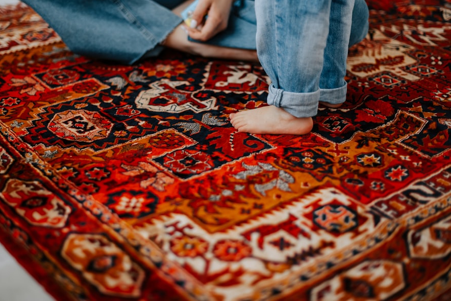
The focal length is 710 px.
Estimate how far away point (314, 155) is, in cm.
130.3
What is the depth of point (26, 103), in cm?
148.7
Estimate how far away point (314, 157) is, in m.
1.299
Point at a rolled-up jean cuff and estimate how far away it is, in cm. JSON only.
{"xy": [294, 101], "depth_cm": 130.6}
